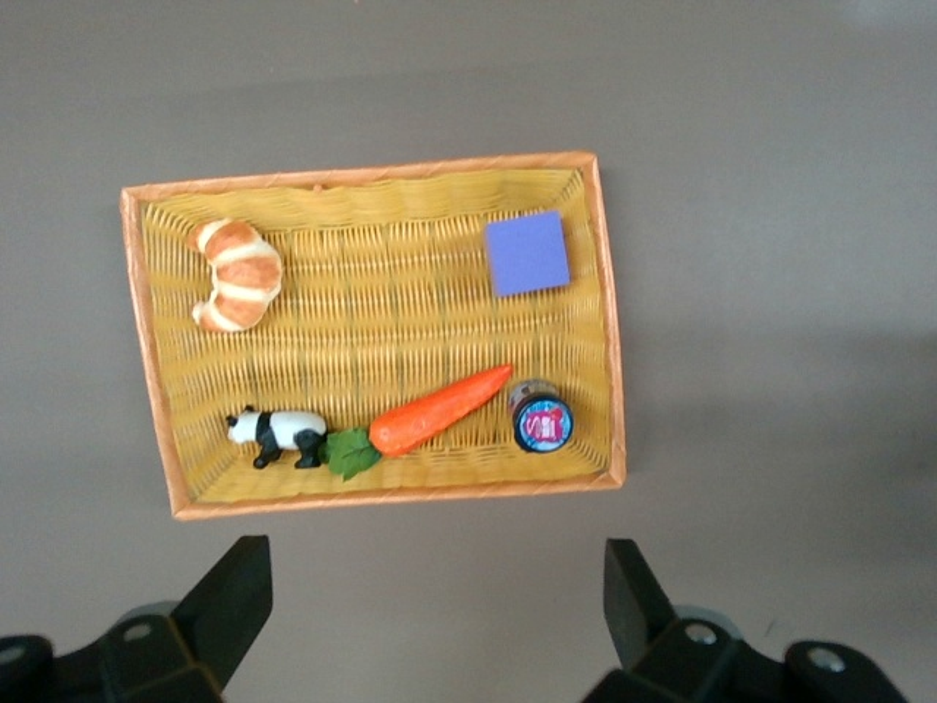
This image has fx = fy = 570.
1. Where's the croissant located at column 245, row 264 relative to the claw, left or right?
Easy: left.
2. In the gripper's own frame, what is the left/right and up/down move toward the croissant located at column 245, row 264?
It's 7.1 in to the left and 4.4 in up in the gripper's frame.
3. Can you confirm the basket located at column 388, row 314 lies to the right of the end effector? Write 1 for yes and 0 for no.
0
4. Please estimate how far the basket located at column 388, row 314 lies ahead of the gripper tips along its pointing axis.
About 14.6 in, forward only.
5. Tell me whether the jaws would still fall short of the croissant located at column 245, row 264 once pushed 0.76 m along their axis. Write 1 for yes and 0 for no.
0
